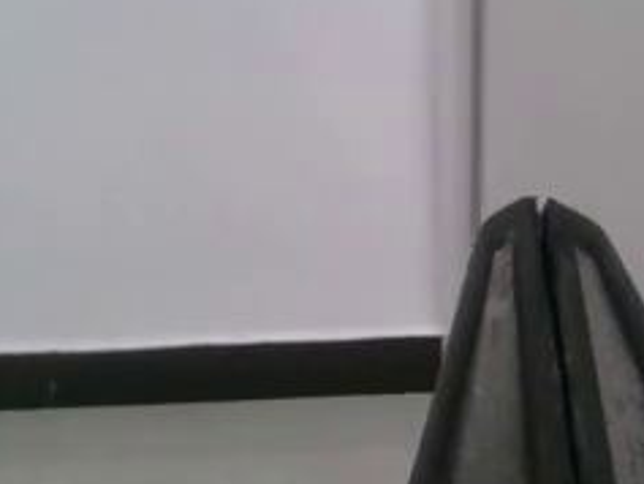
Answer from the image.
1. is the spot at (330,275) further away than 500 millimetres from cam
Write 1 for yes and 0 for no.
1
2. Depth to the spot at (123,50), please.
809 millimetres
3. the camera and the spot at (156,50) less than 600 millimetres apart? Write 1 for yes and 0 for no.
0
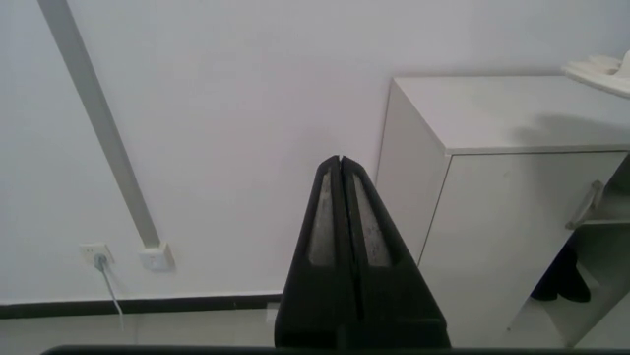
4. is the spot at (148,41) further away than 1000 millimetres from cam
Write 1 for yes and 0 for no.
0
5. Depth to the spot at (456,242), please.
556 millimetres
6. the camera and the spot at (55,75) less than 1000 millimetres apart? Write 1 for yes and 0 for no.
1
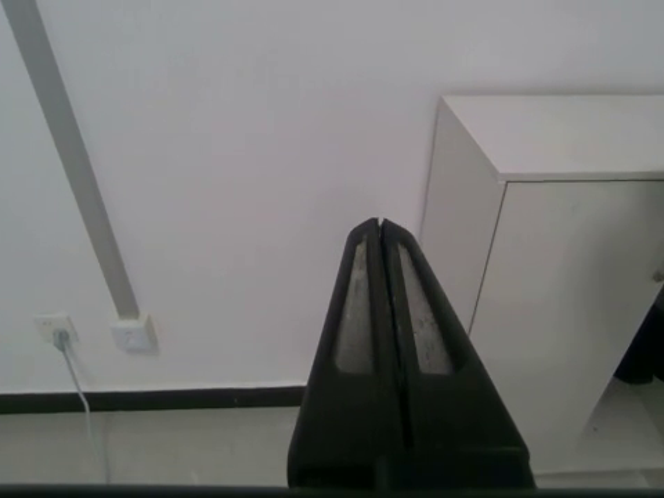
7. is the spot at (238,451) further away than 2000 millimetres from cam
Write 1 for yes and 0 for no.
0
8. Depth to the spot at (577,136), please.
598 millimetres
9. the camera and the spot at (625,346) less than 1000 millimetres apart? Write 1 for yes and 0 for no.
1
